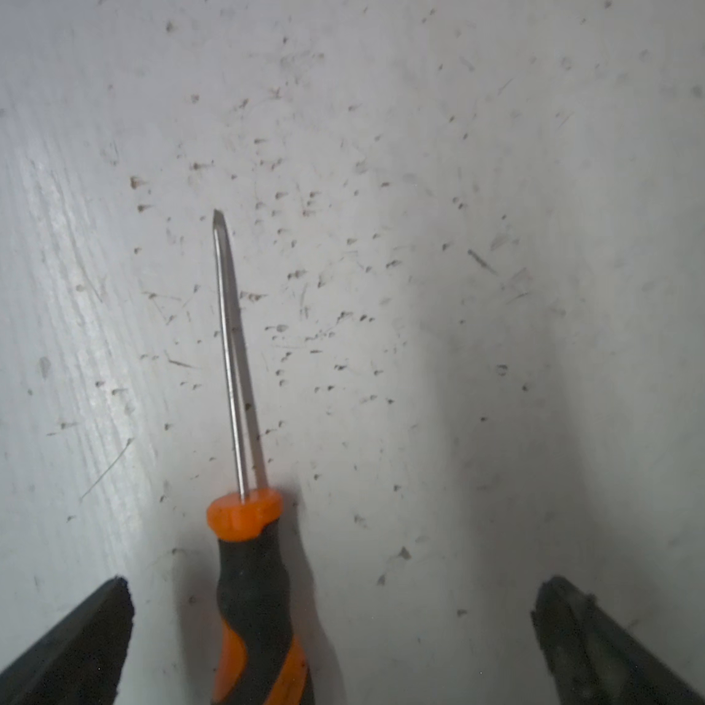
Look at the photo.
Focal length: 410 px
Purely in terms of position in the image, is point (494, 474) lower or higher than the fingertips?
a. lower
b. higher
b
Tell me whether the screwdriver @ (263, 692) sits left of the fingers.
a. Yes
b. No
a
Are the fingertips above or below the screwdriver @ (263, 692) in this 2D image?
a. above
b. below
a
